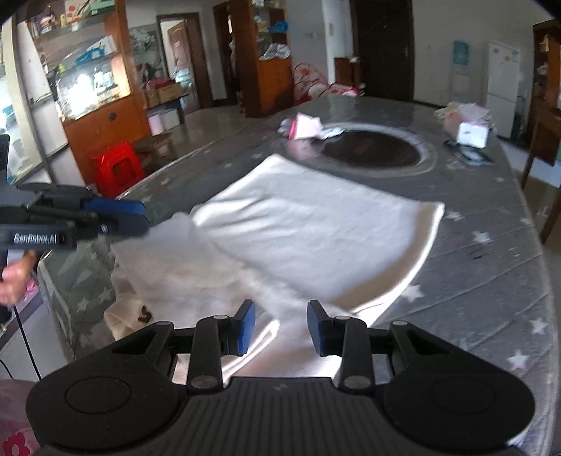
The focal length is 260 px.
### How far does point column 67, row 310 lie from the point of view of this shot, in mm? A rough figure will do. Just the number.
232

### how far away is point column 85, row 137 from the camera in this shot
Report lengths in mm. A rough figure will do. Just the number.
1463

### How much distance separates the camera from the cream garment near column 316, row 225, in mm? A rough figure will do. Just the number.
296

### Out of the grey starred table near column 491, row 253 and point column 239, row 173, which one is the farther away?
point column 239, row 173

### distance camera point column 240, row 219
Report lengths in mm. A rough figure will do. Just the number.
317

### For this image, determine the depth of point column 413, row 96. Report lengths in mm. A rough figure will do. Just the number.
3377

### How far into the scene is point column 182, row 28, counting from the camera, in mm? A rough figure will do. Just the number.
3362

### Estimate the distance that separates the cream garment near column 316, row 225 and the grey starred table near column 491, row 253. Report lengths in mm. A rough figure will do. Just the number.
221

